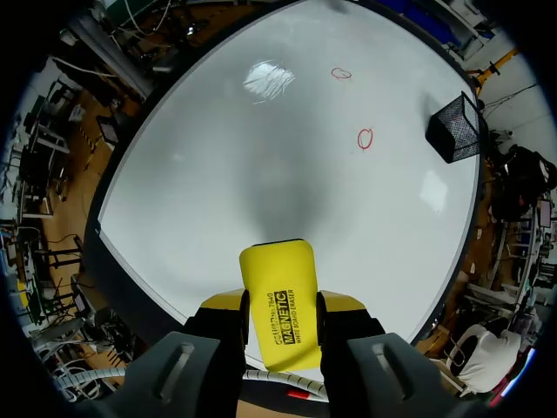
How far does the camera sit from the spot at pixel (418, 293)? 8.1 in.
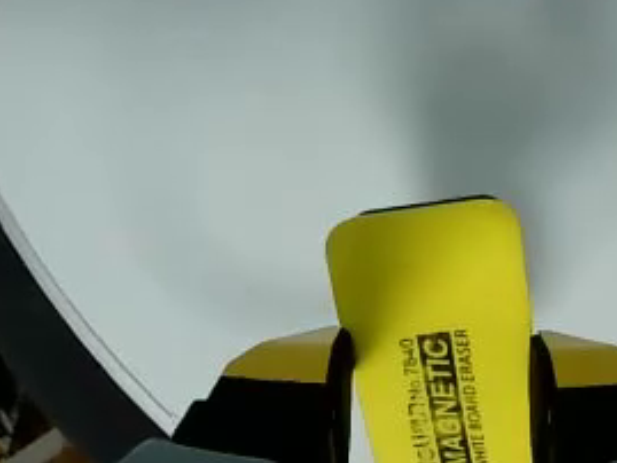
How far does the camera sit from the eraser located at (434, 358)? 4.3 in.
